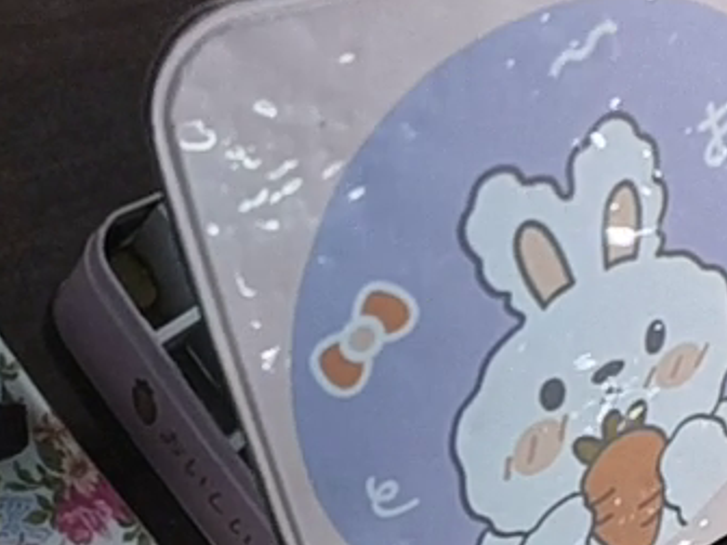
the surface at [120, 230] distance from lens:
0.264 meters
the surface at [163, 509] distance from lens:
0.266 meters
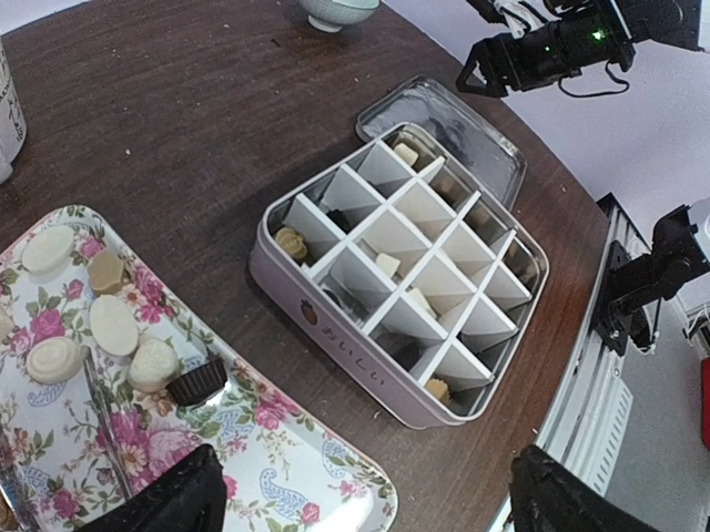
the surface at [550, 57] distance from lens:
0.298 meters
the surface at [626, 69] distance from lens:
0.260 meters
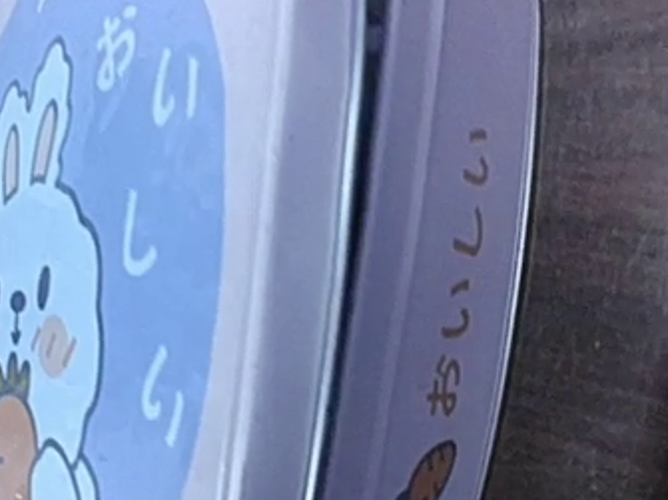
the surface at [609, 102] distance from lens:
0.131 meters
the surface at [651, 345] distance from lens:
0.119 meters
